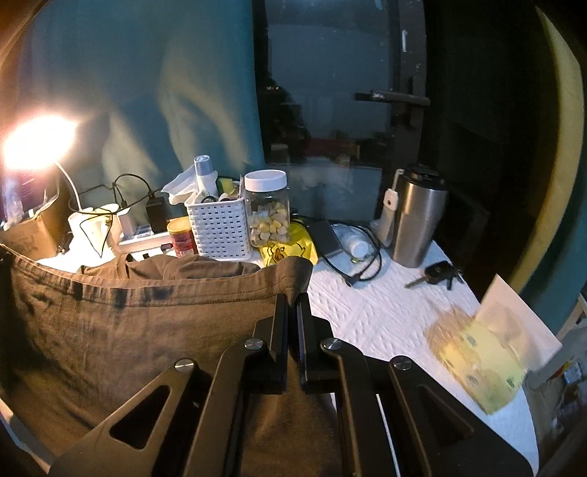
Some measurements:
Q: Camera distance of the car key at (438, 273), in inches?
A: Looks like 12.4 in.
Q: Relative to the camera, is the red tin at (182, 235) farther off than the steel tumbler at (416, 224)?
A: Yes
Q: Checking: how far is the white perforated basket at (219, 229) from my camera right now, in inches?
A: 13.8 in or so.
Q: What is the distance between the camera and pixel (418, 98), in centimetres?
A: Depth: 30.4 cm.
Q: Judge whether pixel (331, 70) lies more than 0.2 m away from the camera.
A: Yes
